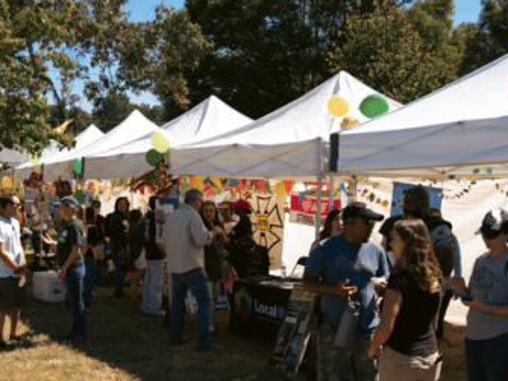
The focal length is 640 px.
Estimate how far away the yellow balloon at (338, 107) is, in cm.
766.4
